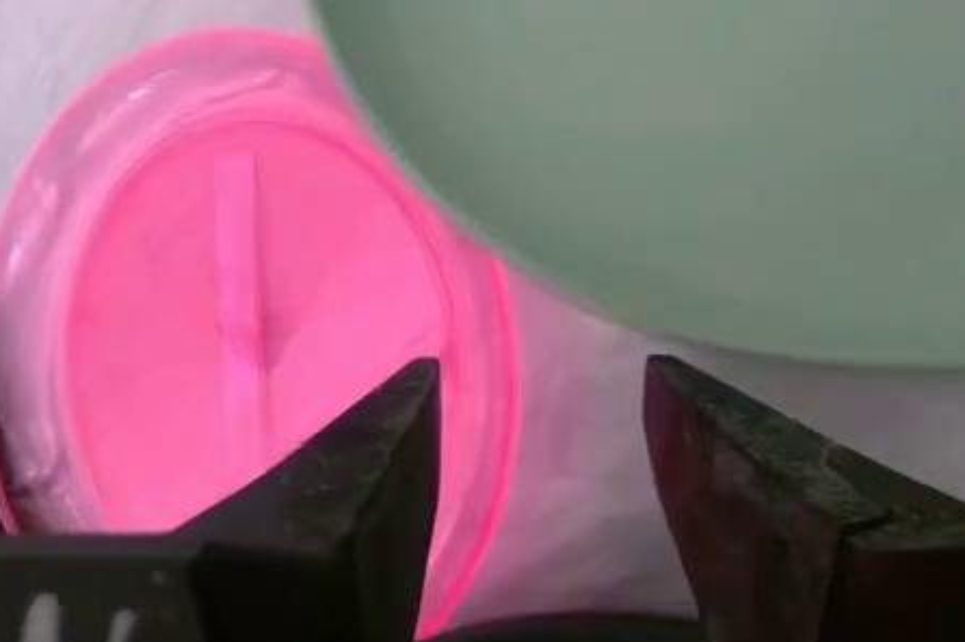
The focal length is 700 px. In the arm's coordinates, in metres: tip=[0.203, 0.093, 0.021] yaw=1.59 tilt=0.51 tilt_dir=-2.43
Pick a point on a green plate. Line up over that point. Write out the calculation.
Green plate: at (736, 96)
Going straight down, the gripper lands at: (587, 376)
Gap right in the image ≈ 0.030 m
Gap up in the image ≈ 0.053 m
Image right, in the arm's axes = (cos(yaw), sin(yaw)) = (cos(1.59), sin(1.59)) = (-0.019, 1.000)
Image up, in the arm's axes = (-sin(yaw), cos(yaw)) = (-1.000, -0.019)
Move = gap right · image right + gap up · image up = 0.030 · (-0.019, 1.000) + 0.053 · (-1.000, -0.019) = (-0.054, 0.029) m
Target = tip + move = (0.203, 0.093) + (-0.054, 0.029) = (0.149, 0.122) m
Distance to move = √((-0.054)² + 0.029²) = 0.061 m
Lined up before moving (within 0.02 m)? 0.061 ≥ 0.02, so no
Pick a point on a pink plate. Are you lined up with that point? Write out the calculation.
Pink plate: at (236, 323)
Going straight down, the gripper lands at: (587, 376)
Gap right in the image ≈ -0.086 m
Gap up in the image ≈ 0.011 m
Image right, in the arm's axes = (cos(yaw), sin(yaw)) = (cos(1.59), sin(1.59)) = (-0.019, 1.000)
Image up, in the arm's axes = (-sin(yaw), cos(yaw)) = (-1.000, -0.019)
Move = gap right · image right + gap up · image up = -0.086 · (-0.019, 1.000) + 0.011 · (-1.000, -0.019) = (-0.009, -0.086) m
Target = tip + move = (0.203, 0.093) + (-0.009, -0.086) = (0.194, 0.007) m
Distance to move = √((-0.009)² + (-0.086)²) = 0.086 m
Lined up (within 0.02 m)? 0.086 ≥ 0.02, so no
